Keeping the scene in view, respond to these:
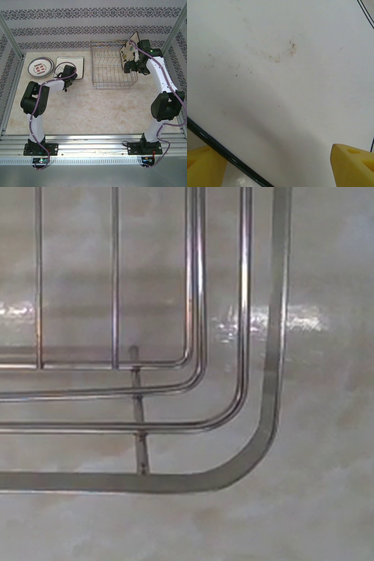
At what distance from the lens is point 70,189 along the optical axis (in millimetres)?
268

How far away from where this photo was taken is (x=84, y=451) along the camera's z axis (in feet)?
0.948

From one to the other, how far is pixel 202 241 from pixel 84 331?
63 millimetres

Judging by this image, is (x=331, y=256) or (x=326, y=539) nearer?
(x=331, y=256)

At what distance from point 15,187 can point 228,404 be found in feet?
0.426

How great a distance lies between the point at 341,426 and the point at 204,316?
7.6 cm

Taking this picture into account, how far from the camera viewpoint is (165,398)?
11.33 inches

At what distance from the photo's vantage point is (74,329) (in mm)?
279

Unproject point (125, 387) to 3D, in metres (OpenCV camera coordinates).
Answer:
(-0.026, 0.006, 0.283)

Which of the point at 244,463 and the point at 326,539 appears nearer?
the point at 244,463

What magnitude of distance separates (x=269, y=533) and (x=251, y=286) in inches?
4.28

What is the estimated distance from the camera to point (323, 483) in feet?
0.988

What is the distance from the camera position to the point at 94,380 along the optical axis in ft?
0.929

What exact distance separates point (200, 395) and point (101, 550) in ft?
0.270

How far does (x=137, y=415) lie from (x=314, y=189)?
0.121 meters

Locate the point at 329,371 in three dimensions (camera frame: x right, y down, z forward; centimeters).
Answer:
(6.0, -0.2, 29.2)

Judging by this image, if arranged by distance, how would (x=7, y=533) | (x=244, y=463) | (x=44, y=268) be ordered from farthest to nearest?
(x=7, y=533) > (x=44, y=268) > (x=244, y=463)

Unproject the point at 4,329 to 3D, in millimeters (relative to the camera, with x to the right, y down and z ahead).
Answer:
(-79, -19, 276)

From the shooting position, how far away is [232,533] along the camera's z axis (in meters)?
0.302

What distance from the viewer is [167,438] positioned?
0.955 ft

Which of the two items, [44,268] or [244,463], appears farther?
[44,268]

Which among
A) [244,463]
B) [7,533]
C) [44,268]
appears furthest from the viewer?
[7,533]

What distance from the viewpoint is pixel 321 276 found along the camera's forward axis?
284mm
